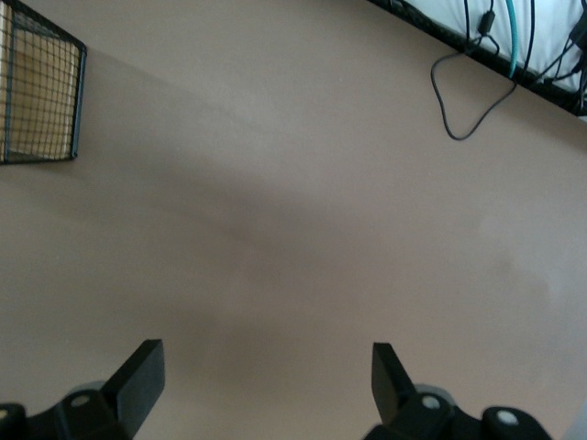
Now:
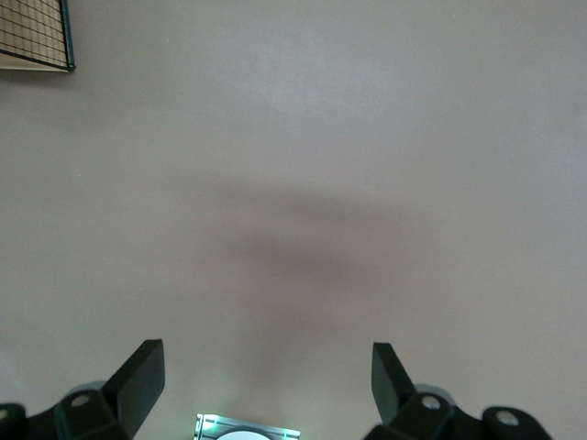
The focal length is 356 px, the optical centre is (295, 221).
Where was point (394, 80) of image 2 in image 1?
[375, 216]
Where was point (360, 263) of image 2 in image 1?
[322, 364]
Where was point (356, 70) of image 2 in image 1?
[345, 202]
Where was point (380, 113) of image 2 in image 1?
[359, 240]
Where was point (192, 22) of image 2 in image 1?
[205, 137]
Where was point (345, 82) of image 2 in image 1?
[334, 211]
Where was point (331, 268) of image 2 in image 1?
[296, 367]
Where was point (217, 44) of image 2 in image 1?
[225, 160]
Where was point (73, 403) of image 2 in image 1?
on the gripper
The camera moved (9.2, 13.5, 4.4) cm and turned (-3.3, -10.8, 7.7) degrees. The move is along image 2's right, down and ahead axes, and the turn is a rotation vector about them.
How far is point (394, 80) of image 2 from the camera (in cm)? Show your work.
Same point in image 1: (375, 216)
Lens distortion: small
Without the rotation = (375, 216) rotated by (3.3, 10.8, -7.7) degrees = (447, 178)
Parallax in y = 178 - 80 = 98 px
Pixels from centre = 178 - 221 = -43 px
Depth = (focal length * move down - pixels from centre * move ahead) / parallax = (356 * 13.5 - (-43) * 4.4) / 98 = (4806 - (-189.2)) / 98 = 4995.2 / 98 = 51.0 cm
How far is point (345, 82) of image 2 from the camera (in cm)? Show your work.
Same point in image 1: (334, 211)
Lens distortion: small
Without the rotation = (334, 211) rotated by (3.3, 10.8, -7.7) degrees = (401, 180)
Parallax in y = 180 - 82 = 98 px
Pixels from centre = 180 - 221 = -41 px
Depth = (focal length * move down - pixels from centre * move ahead) / parallax = (356 * 13.5 - (-41) * 4.4) / 98 = (4806 - (-180.4)) / 98 = 4986.4 / 98 = 50.9 cm
